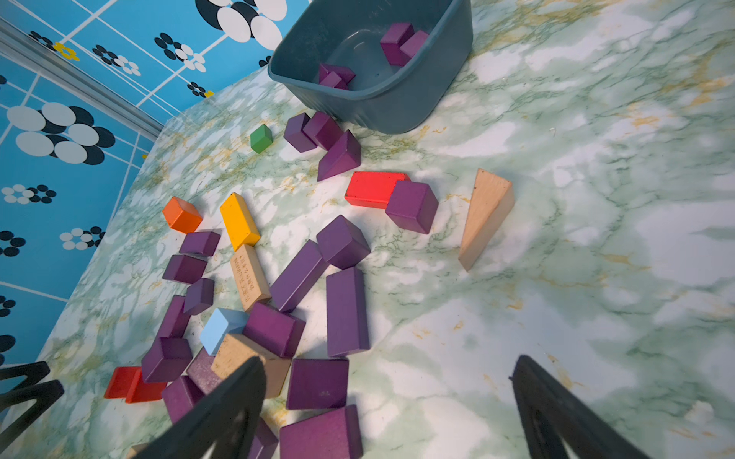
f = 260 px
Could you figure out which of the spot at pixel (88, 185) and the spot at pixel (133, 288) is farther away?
the spot at pixel (88, 185)
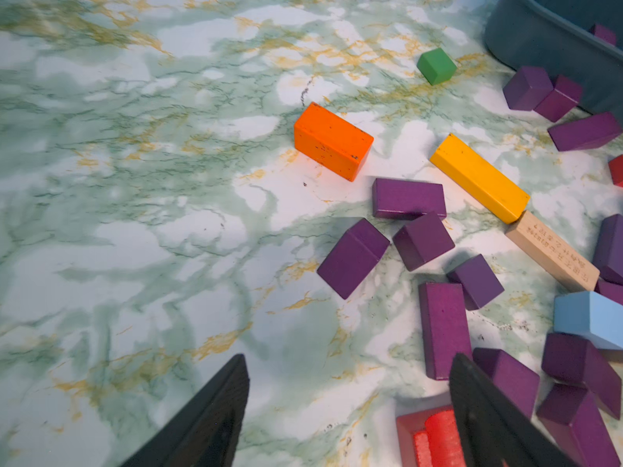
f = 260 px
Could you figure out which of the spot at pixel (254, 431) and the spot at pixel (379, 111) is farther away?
the spot at pixel (379, 111)
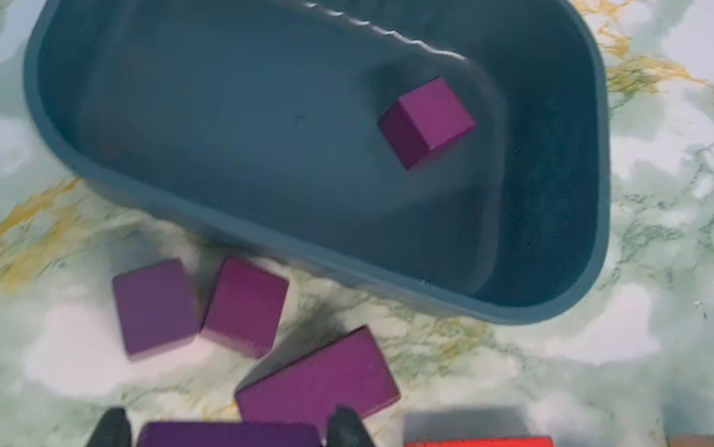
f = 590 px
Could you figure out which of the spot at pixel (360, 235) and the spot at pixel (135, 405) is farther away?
the spot at pixel (360, 235)
